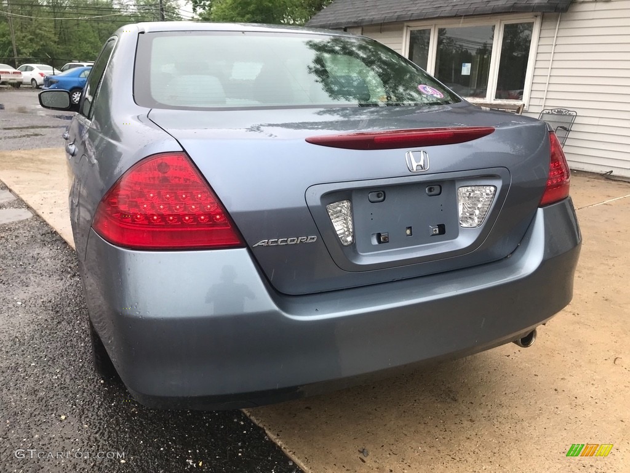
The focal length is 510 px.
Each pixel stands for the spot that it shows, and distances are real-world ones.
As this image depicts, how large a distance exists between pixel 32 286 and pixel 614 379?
3.54m

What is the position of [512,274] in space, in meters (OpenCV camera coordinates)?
(0.70, 0.13, 1.79)

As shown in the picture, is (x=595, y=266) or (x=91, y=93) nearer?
(x=91, y=93)

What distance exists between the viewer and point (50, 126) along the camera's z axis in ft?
43.0

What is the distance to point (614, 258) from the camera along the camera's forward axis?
13.2 feet

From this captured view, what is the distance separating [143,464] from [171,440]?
16 cm

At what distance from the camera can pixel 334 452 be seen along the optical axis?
200 centimetres

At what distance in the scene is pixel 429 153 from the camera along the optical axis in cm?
164

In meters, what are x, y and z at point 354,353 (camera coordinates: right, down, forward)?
(0.12, 0.36, 1.57)

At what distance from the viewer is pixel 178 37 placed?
7.48 ft

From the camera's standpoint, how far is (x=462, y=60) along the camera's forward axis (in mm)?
9555

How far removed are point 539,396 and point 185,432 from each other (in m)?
1.60

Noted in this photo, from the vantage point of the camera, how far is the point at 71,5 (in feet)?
201

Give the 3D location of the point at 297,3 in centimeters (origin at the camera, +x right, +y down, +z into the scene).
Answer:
(-62, -825, 1792)

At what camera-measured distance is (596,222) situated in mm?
5062

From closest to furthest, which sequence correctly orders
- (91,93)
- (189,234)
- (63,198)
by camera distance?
(189,234)
(91,93)
(63,198)

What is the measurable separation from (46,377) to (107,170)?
1.38m

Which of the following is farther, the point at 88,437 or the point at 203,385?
the point at 88,437

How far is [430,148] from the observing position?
165 centimetres

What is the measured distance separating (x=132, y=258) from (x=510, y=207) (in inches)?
49.8

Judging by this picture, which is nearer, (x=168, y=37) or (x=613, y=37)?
(x=168, y=37)

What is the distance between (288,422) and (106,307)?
3.28 feet

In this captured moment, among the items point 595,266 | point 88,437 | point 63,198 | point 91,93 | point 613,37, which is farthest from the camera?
point 613,37
